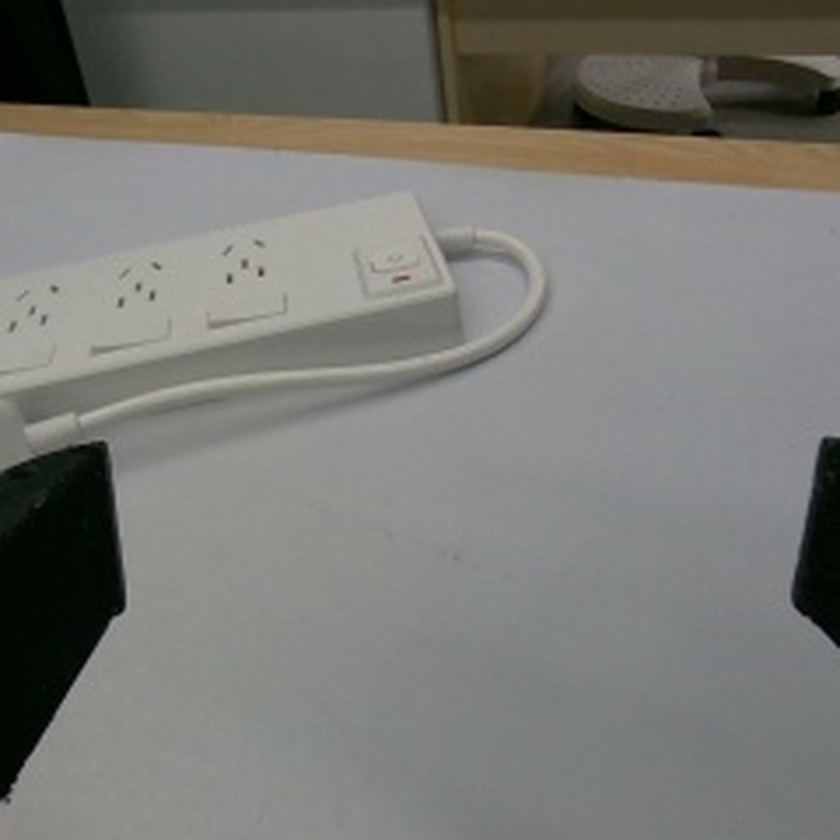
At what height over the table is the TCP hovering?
9 centimetres

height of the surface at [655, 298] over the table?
0 centimetres

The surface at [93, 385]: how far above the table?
2 centimetres

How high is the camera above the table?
17 centimetres

